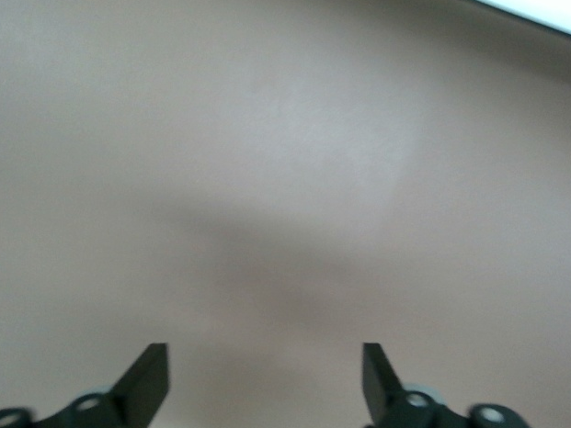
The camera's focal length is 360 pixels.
Q: How far into the scene is the surface at (47, 379), counting from the camera?
(A) 5089 mm (B) 1171 mm (C) 2441 mm (D) 562 mm
A: D
Q: What's the camera depth reading for the surface at (180, 50)?
(A) 274 mm (B) 491 mm (C) 86 mm (D) 153 mm
A: B
Q: Kindly provide the distance between the surface at (242, 332) and the surface at (405, 230).
(A) 143 mm (B) 287 mm
A: B
Q: How far does the camera sit from the surface at (212, 214)?
(A) 330 mm (B) 519 mm
A: B
Q: What depth does the camera see the surface at (242, 332) at?
(A) 1187 mm (B) 542 mm
A: B
Q: Between the surface at (343, 407) and the surface at (212, 214), what's the distance?
(A) 363 mm (B) 173 mm
A: A
Q: the camera and the surface at (343, 407) more than 400 mm apart?
(A) No (B) Yes
A: B
Q: What distance separates the surface at (405, 230) from the camera?
(A) 1203 mm (B) 786 mm (C) 335 mm (D) 513 mm
A: D
